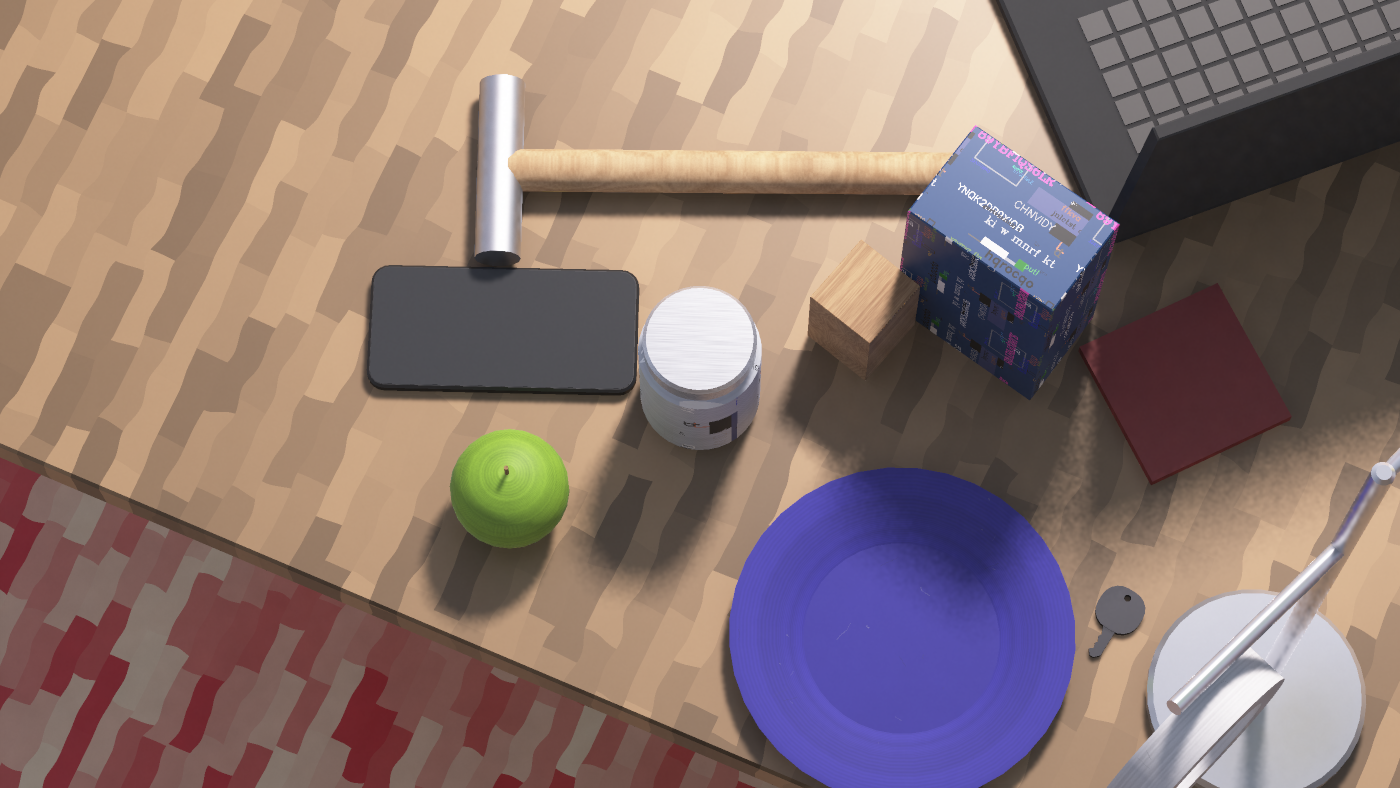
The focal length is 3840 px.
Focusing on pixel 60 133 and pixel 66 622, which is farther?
pixel 66 622

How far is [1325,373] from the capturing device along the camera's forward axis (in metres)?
2.22

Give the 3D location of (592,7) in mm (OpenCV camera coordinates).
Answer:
(-64, -231, 2296)

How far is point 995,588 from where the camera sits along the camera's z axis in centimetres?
217.8

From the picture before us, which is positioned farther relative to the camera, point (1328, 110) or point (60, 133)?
point (60, 133)

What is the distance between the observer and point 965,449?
2.21m

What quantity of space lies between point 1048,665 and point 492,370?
361 mm

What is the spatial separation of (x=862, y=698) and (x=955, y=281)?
24.1cm

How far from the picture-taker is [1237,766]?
213.8 centimetres

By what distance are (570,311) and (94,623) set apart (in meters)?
0.99

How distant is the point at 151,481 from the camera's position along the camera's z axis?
2205mm

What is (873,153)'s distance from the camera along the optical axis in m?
2.24

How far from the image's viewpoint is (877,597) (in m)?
2.18

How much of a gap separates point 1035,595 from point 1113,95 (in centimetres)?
30.9

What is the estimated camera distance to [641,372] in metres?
2.14

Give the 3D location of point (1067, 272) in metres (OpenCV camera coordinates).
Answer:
(0.199, -0.066, 2.077)

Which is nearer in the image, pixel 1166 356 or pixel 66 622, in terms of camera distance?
pixel 1166 356
